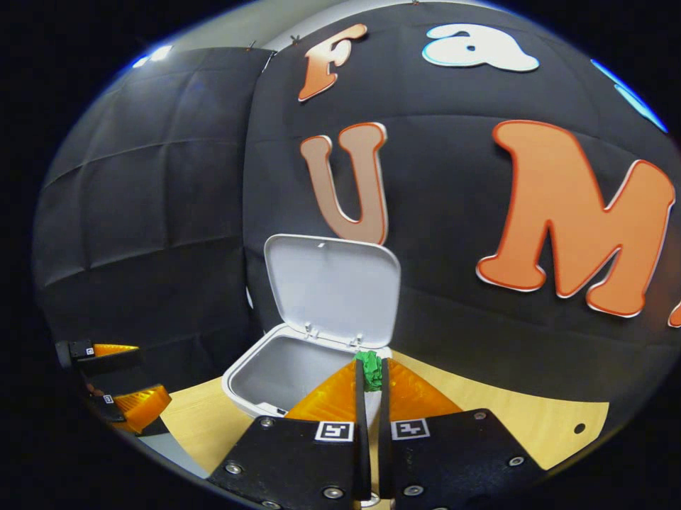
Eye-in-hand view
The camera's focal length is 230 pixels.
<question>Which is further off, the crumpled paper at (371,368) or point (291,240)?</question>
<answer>That would be point (291,240).</answer>
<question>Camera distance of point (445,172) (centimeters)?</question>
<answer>About 32.3 cm from the camera.</answer>
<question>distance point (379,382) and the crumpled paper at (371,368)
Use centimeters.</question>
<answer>It's about 1.1 cm.</answer>
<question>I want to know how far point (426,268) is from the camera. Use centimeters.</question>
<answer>About 41.6 cm from the camera.</answer>
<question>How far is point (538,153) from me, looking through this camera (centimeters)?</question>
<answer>20.0 cm or so.</answer>
